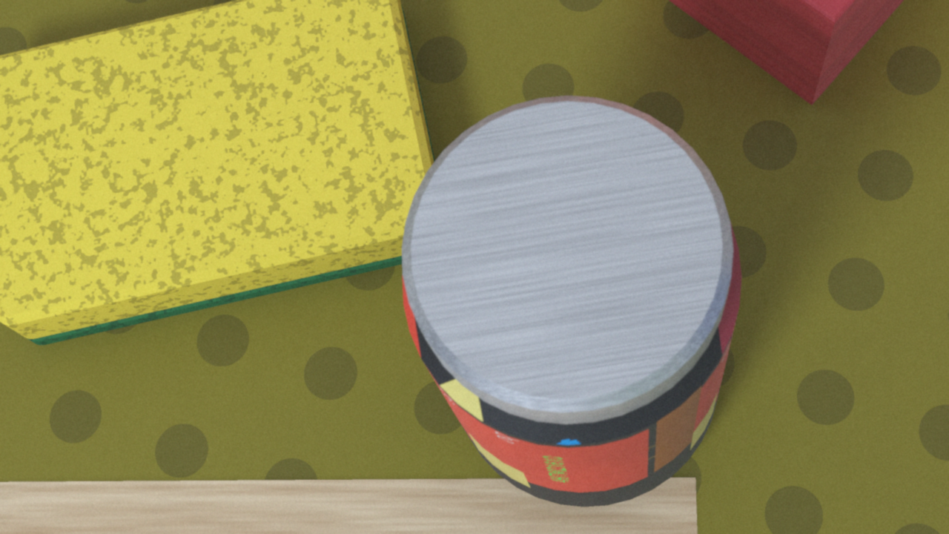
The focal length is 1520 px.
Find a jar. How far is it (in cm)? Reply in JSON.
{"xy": [574, 295], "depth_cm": 27.2}
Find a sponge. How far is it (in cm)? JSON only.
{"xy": [204, 161], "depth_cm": 38.4}
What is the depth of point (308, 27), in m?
0.392
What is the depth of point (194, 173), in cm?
38.4
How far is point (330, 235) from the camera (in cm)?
37.5
